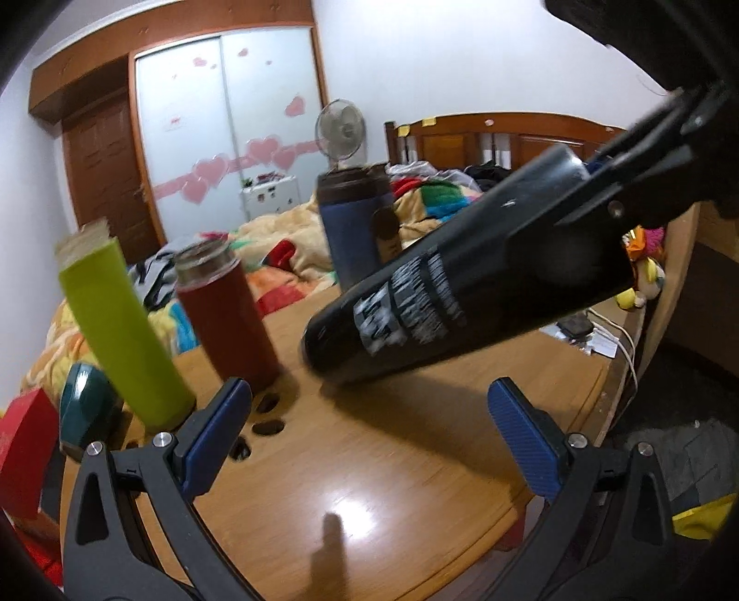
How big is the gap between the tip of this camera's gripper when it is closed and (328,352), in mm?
53

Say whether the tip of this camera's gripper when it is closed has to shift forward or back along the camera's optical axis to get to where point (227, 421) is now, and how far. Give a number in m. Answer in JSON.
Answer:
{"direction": "back", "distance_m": 0.044}

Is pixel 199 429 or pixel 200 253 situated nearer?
pixel 199 429

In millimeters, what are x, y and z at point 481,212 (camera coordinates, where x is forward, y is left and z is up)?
(101, -44, 34)

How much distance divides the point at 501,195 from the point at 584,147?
3.695ft

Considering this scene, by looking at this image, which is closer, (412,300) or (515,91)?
(412,300)

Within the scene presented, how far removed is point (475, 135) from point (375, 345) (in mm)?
1359

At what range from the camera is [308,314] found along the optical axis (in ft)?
1.078

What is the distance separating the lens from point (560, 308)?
0.081 meters

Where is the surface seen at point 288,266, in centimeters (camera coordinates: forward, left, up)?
(63.1, 18.6, 7.4)

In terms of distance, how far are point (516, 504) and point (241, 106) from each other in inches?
94.61

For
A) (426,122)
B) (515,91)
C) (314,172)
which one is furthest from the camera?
(314,172)

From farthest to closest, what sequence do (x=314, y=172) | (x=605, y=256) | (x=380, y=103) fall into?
(x=314, y=172) > (x=380, y=103) > (x=605, y=256)

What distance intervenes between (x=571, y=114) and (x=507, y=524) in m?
1.255

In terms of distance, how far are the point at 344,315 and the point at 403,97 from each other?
1.711m

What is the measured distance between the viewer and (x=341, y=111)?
1.573 meters

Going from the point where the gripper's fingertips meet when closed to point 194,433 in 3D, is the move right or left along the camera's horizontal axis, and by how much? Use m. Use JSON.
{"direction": "left", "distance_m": 0.055}

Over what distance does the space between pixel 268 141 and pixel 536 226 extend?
90.24 inches

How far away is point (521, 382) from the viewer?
0.190 metres

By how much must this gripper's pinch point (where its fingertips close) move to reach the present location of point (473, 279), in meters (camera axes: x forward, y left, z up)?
(-0.030, -0.039, 0.042)

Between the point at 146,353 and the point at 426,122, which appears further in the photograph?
the point at 426,122

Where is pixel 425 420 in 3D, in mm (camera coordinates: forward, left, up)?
(177, -38, -82)

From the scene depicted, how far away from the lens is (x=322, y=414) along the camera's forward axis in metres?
0.194

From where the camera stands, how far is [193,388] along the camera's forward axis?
23.4cm

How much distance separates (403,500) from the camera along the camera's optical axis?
0.128 meters

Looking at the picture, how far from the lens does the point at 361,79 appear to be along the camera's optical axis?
1543 millimetres

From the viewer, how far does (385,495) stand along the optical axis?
0.435 feet
